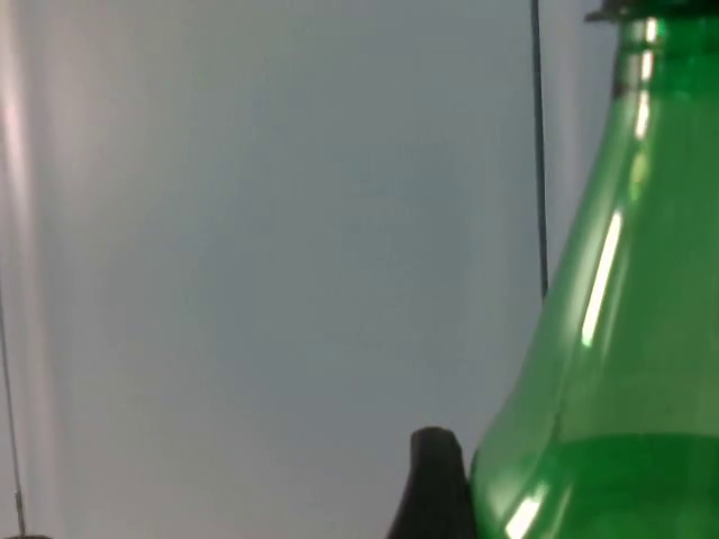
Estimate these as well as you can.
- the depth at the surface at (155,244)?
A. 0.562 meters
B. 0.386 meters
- B
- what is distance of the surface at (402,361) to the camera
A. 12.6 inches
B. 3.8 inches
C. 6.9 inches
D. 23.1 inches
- A
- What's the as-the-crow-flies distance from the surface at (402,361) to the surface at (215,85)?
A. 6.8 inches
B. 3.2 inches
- A
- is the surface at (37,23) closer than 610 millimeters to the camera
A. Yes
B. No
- A
